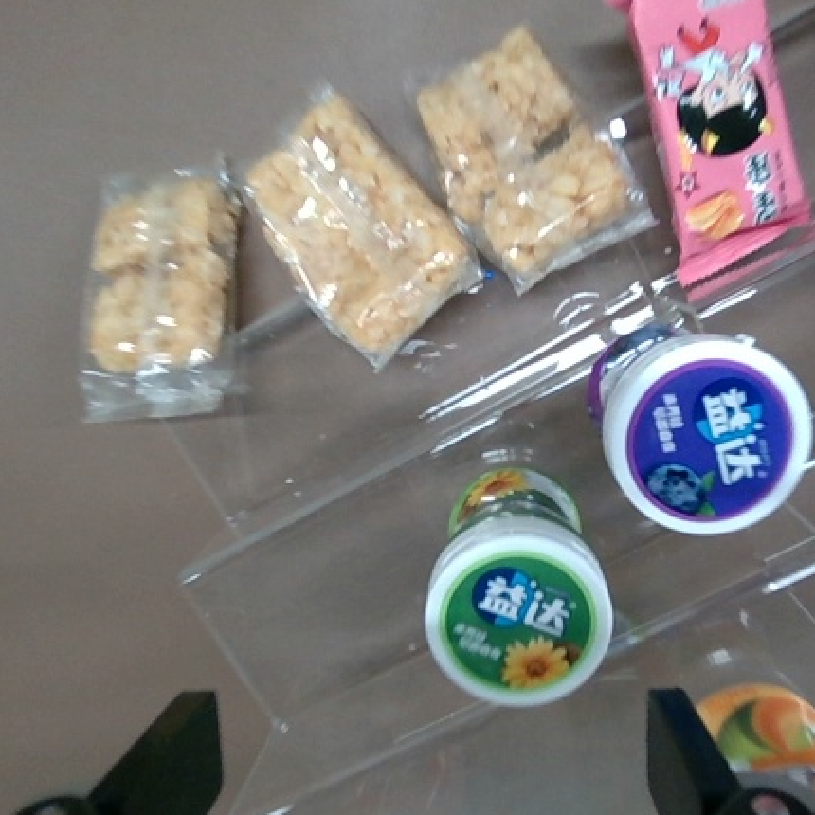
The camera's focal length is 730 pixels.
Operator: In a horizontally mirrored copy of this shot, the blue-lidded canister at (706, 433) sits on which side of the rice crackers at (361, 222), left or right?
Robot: left
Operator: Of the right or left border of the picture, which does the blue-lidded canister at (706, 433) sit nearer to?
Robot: right
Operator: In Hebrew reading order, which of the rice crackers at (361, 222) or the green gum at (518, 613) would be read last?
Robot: the rice crackers
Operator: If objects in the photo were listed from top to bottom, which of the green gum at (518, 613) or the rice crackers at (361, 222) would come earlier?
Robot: the rice crackers
